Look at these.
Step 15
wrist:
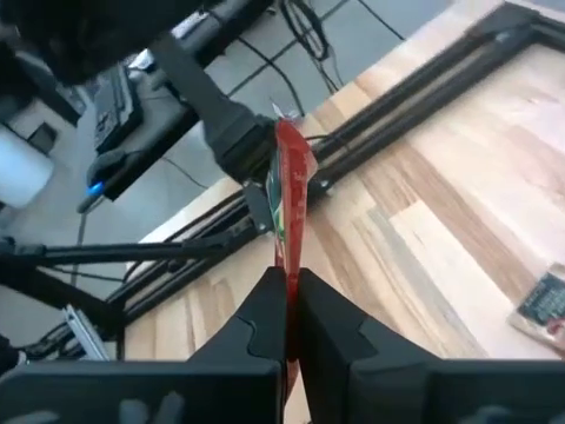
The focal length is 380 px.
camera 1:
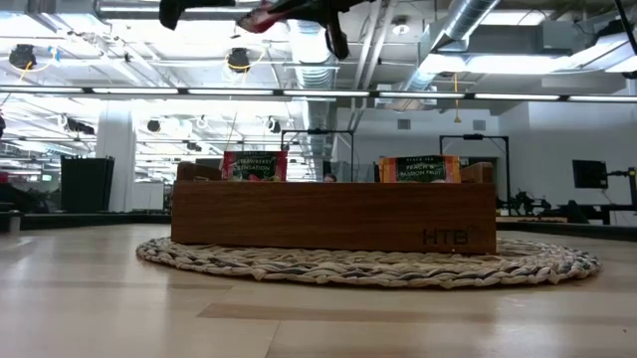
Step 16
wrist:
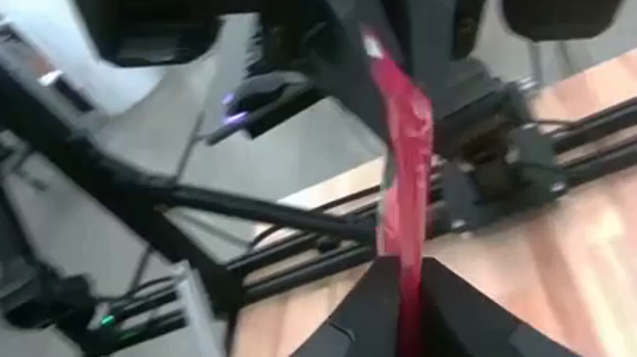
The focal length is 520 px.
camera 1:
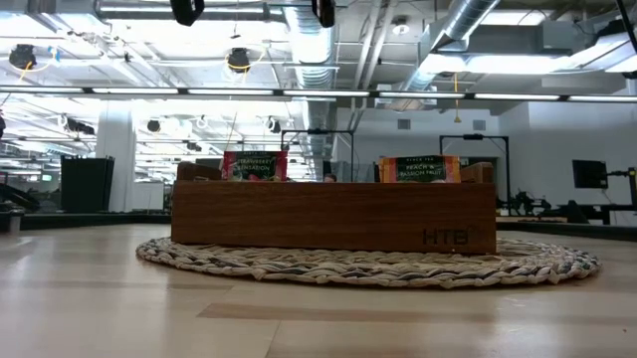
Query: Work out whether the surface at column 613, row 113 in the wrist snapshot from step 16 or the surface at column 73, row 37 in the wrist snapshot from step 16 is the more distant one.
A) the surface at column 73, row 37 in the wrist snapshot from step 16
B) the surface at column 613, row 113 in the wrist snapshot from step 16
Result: A
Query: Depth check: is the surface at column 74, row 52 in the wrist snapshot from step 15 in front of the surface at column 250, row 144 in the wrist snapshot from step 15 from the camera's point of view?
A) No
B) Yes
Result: B
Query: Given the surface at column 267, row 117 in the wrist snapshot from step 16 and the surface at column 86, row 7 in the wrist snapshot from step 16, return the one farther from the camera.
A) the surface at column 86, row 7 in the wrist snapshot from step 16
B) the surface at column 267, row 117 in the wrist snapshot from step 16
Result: B
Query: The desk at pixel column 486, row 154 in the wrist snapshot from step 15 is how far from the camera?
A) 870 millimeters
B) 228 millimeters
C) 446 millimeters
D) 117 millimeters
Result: C
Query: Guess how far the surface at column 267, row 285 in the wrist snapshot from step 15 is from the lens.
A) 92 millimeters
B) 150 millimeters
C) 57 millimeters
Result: A
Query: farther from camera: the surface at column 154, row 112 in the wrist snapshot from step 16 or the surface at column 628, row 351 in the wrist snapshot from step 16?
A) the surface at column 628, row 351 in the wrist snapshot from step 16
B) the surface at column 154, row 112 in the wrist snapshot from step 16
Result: B
